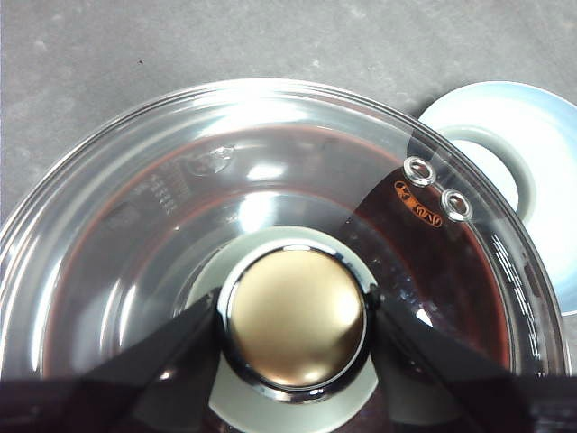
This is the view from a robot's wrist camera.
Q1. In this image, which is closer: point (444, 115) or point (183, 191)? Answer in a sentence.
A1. Of point (183, 191) and point (444, 115), the one nearer the lens is point (183, 191).

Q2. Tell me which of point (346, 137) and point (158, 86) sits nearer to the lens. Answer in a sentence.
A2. Of point (346, 137) and point (158, 86), the shallower in depth is point (346, 137).

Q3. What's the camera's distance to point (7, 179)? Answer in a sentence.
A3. The photo places point (7, 179) at a depth of 32.8 cm.

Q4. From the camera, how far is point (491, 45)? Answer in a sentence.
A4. Point (491, 45) appears at a camera distance of 40.9 cm.

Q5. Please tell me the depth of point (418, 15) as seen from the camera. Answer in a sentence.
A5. Looking through the camera, point (418, 15) is about 41.4 cm away.

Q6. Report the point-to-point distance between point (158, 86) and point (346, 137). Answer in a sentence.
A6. In the real scene, point (158, 86) and point (346, 137) are separated by 23.6 cm, point to point.

